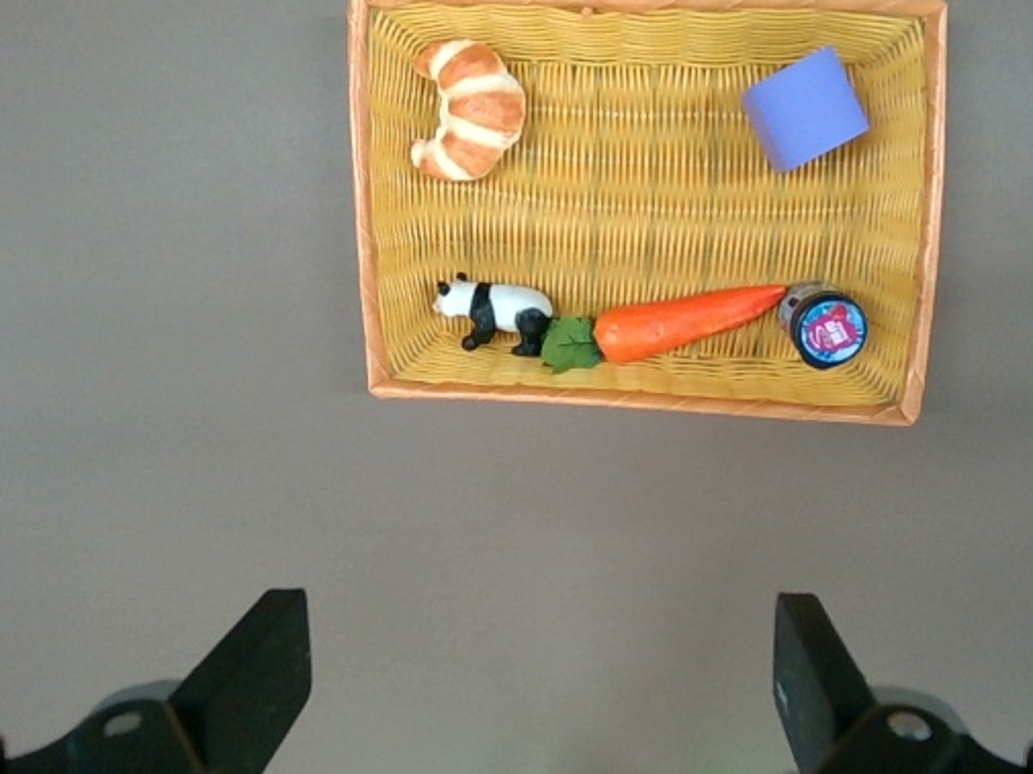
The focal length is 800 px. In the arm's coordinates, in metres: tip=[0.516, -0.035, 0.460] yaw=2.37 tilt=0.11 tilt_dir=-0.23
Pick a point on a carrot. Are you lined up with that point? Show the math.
Carrot: pixel (633, 332)
Spot straight below the gripper: (630, 341)
Gap right in the image ≈ 0.002 m
Gap up in the image ≈ 0.006 m
Image right, in the arm's axes = (cos(yaw), sin(yaw)) = (cos(2.37), sin(2.37)) = (-0.717, 0.697)
Image up, in the arm's axes = (-sin(yaw), cos(yaw)) = (-0.697, -0.717)
Move = gap right * image right + gap up * image up = 0.002 * (-0.717, 0.697) + 0.006 * (-0.697, -0.717) = (-0.006, -0.003) m
Goal = tip + move = (0.516, -0.035) + (-0.006, -0.003) = (0.510, -0.038) m
Distance to move = sqrt((-0.006)^2 + (-0.003)^2) = 0.007 m
Lined up (within 0.02 m)? 0.007 < 0.02, so yes
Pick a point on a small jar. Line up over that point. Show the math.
Small jar: pixel (823, 320)
Spot straight below the gripper: (630, 341)
Gap right in the image ≈ 0.129 m
Gap up in the image ≈ 0.021 m
Image right, in the arm's axes = (cos(yaw), sin(yaw)) = (cos(2.37), sin(2.37)) = (-0.717, 0.697)
Image up, in the arm's axes = (-sin(yaw), cos(yaw)) = (-0.697, -0.717)
Move = gap right * image right + gap up * image up = 0.129 * (-0.717, 0.697) + 0.021 * (-0.697, -0.717) = (-0.107, 0.075) m
Goal = tip + move = (0.516, -0.035) + (-0.107, 0.075) = (0.409, 0.040) m
Distance to move = sqrt((-0.107)^2 + 0.075^2) = 0.131 m
Lined up to begin with (within 0.02 m)? 0.131 >= 0.02, so no
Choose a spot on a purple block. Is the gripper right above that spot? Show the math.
Purple block: pixel (804, 111)
Spot straight below the gripper: (630, 341)
Gap right in the image ≈ 0.118 m
Gap up in the image ≈ 0.157 m
Image right, in the arm's axes = (cos(yaw), sin(yaw)) = (cos(2.37), sin(2.37)) = (-0.717, 0.697)
Image up, in the arm's axes = (-sin(yaw), cos(yaw)) = (-0.697, -0.717)
Move = gap right * image right + gap up * image up = 0.118 * (-0.717, 0.697) + 0.157 * (-0.697, -0.717) = (-0.194, -0.030) m
Goal = tip + move = (0.516, -0.035) + (-0.194, -0.030) = (0.322, -0.065) m
Distance to move = sqrt((-0.194)^2 + (-0.030)^2) = 0.196 m
Lined up (within 0.02 m)? 0.196 >= 0.02, so no
